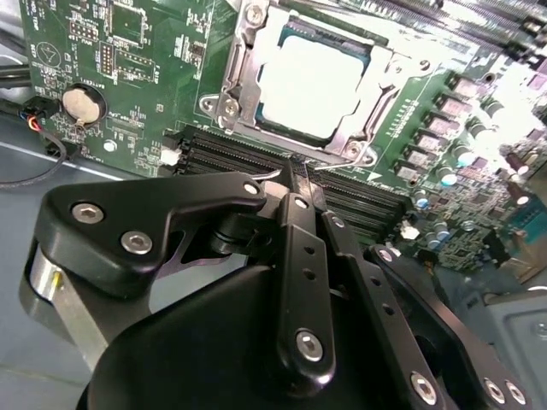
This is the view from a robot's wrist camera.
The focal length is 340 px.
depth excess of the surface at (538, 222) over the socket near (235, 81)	3.2 cm.
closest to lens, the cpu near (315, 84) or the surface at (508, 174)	The cpu near (315, 84).
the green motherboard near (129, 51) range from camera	16.8 cm.
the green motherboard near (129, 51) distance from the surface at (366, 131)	12.7 cm.
